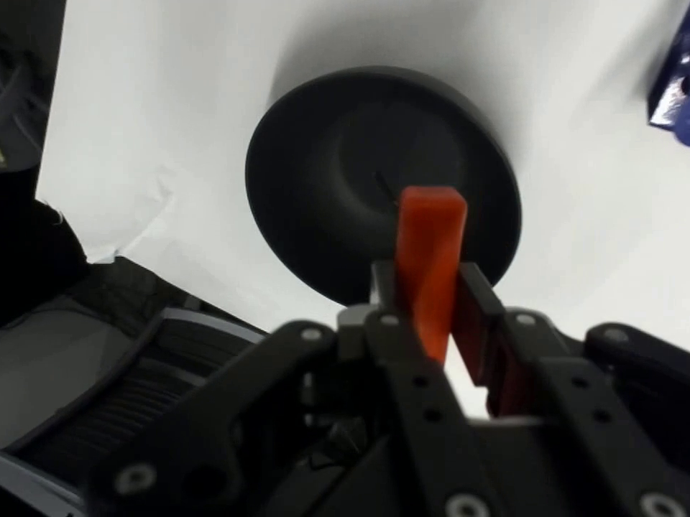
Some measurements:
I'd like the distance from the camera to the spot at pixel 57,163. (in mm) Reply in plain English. The spot at pixel 57,163 lies at roughly 425mm from the camera.
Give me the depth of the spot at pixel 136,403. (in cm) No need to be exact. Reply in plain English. The spot at pixel 136,403 lies at roughly 104cm from the camera.
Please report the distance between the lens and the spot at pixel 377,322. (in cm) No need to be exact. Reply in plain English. Looking through the camera, the spot at pixel 377,322 is about 13cm away.
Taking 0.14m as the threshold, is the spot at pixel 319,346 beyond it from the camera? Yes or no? no
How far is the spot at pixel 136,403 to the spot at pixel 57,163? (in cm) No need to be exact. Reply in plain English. Between the spot at pixel 136,403 and the spot at pixel 57,163, the distance is 73cm.
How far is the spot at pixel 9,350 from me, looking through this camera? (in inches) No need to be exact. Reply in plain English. The distance between the lens and the spot at pixel 9,350 is 81in.
